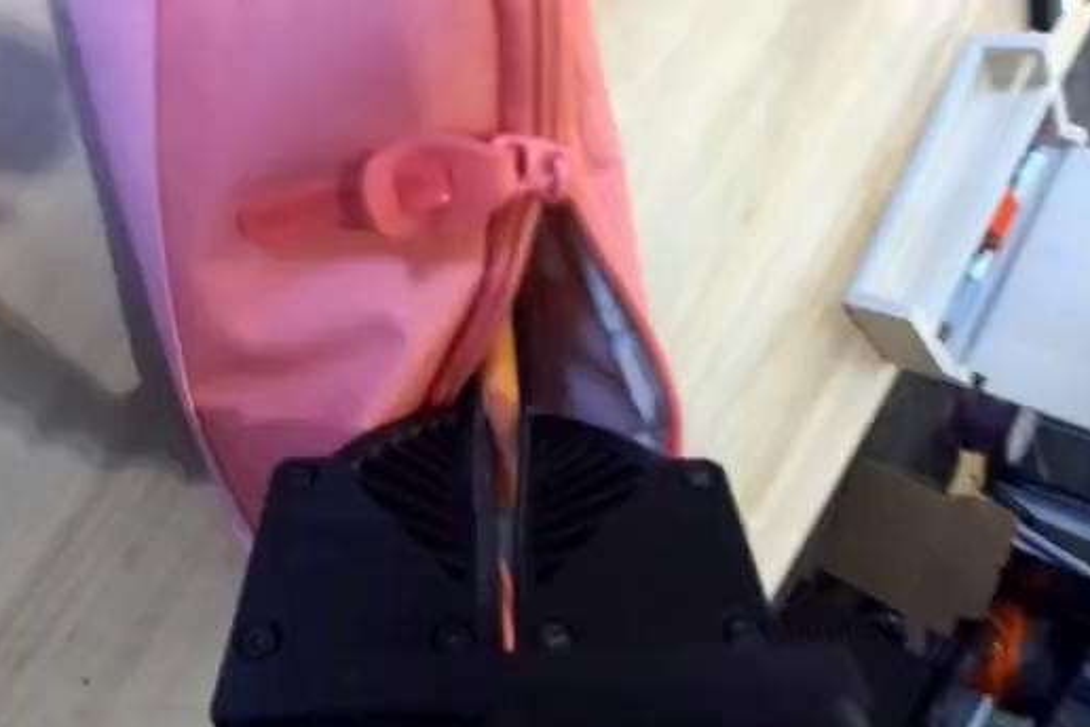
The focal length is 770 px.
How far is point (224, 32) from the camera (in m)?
0.171
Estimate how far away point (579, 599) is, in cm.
11.7
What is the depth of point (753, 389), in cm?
42.6
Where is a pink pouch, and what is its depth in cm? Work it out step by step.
Position in the image: (362, 144)
Opposite edges: (140, 265), (621, 183)
Size in the image = sqrt((621 - 140)^2 + (265 - 183)^2) = 488 px
True size ≈ 11.9 cm
Distance from the camera = focal length * true size / size in the image = 770 * 11.9 / 488 = 18.8 cm
